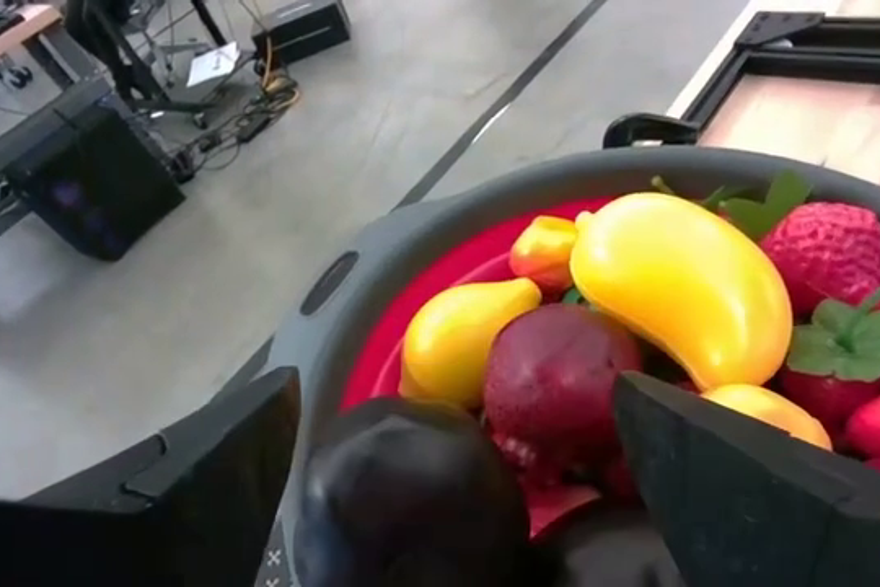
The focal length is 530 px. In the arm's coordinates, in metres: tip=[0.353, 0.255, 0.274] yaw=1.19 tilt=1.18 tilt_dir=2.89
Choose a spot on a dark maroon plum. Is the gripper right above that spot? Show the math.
Dark maroon plum: pixel (409, 488)
Where the gripper would land: (478, 435)
Gap right in the picture ≈ -0.014 m
Gap up in the picture ≈ -0.013 m
Picture right, in the arm's axes = (cos(yaw), sin(yaw)) = (cos(1.19), sin(1.19)) = (0.372, 0.928)
Picture up, in the arm's axes = (-sin(yaw), cos(yaw)) = (-0.928, 0.372)
Move = gap right · picture right + gap up · picture up = -0.014 · (0.372, 0.928) + (-0.013) · (-0.928, 0.372) = (0.007, -0.018) m
Target = tip + move = (0.353, 0.255) + (0.007, -0.018) = (0.360, 0.237) m
Length of the move = √(0.007² + (-0.018)²) = 0.019 m
Lined up (within 0.02 m)? 0.019 < 0.02, so yes
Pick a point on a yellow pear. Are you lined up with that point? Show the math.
Yellow pear: pixel (453, 333)
Where the gripper would land: (478, 435)
Gap right in the picture ≈ -0.009 m
Gap up in the picture ≈ 0.058 m
Picture right, in the arm's axes = (cos(yaw), sin(yaw)) = (cos(1.19), sin(1.19)) = (0.372, 0.928)
Picture up, in the arm's axes = (-sin(yaw), cos(yaw)) = (-0.928, 0.372)
Move = gap right · picture right + gap up · picture up = -0.009 · (0.372, 0.928) + 0.058 · (-0.928, 0.372) = (-0.057, 0.013) m
Target = tip + move = (0.353, 0.255) + (-0.057, 0.013) = (0.296, 0.268) m
Length of the move = √((-0.057)² + 0.013²) = 0.058 m
Lined up (within 0.02 m)? 0.058 ≥ 0.02, so no
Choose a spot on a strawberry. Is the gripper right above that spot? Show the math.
Strawberry: pixel (828, 253)
Where the gripper would land: (478, 435)
Gap right in the picture ≈ 0.098 m
Gap up in the picture ≈ 0.046 m
Picture right, in the arm's axes = (cos(yaw), sin(yaw)) = (cos(1.19), sin(1.19)) = (0.372, 0.928)
Picture up, in the arm's axes = (-sin(yaw), cos(yaw)) = (-0.928, 0.372)
Move = gap right · picture right + gap up · picture up = 0.098 · (0.372, 0.928) + 0.046 · (-0.928, 0.372) = (-0.006, 0.108) m
Target = tip + move = (0.353, 0.255) + (-0.006, 0.108) = (0.347, 0.363) m
Length of the move = √((-0.006)² + 0.108²) = 0.108 m
Lined up (within 0.02 m)? 0.108 ≥ 0.02, so no
